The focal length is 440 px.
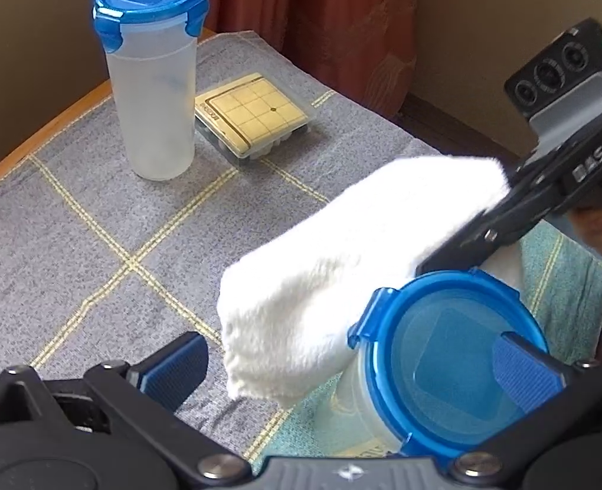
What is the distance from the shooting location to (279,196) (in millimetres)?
373

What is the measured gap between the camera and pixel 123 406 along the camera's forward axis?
8.0 centimetres

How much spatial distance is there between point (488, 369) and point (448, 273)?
3.9 centimetres

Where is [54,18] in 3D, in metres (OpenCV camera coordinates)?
(-0.360, -0.312, 0.490)

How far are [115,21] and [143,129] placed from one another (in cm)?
9.9

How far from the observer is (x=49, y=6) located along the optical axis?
0.472 meters

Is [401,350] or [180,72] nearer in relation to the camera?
[401,350]

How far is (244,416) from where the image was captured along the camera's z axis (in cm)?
27.4

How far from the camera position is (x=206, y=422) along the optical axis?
0.874 feet

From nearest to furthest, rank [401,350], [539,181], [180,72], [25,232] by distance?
[401,350], [539,181], [180,72], [25,232]

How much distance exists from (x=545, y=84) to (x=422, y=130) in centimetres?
104.4

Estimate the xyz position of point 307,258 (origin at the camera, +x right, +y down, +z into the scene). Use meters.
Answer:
(0.003, 0.006, 0.194)

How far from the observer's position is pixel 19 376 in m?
0.086

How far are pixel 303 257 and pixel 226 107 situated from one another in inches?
9.47

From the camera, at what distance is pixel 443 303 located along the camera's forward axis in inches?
6.13

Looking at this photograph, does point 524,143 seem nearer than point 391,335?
No

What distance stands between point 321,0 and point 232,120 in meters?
0.478

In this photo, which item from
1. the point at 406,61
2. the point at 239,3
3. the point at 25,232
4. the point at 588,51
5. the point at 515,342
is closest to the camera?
the point at 515,342

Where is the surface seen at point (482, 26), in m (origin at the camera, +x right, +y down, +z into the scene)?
(0.457, -0.566, 0.967)

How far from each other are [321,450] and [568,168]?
22.6 cm

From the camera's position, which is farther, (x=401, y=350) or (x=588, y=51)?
(x=588, y=51)

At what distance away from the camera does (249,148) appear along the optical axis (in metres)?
0.367

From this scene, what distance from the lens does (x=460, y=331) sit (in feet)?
0.495
